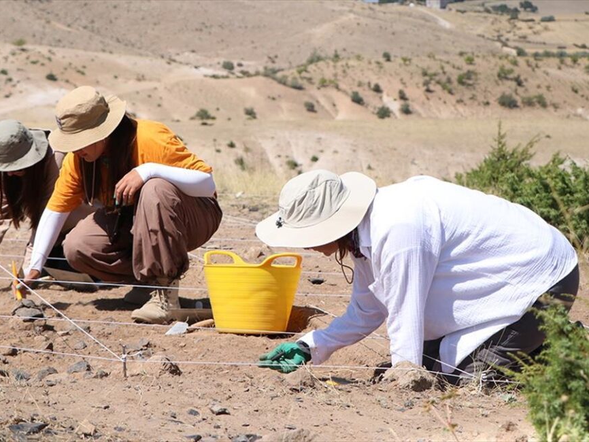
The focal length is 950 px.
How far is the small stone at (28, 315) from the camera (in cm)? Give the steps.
Opposite edges: (13, 314), (44, 315)
Physical span ≈ 15.9 cm
Span in the image = √((44 - 13)² + (315 - 314)²) = 31 px
Distance = focal length · physical span / span in the image = 950 · 15.9 / 31 = 487.3 cm
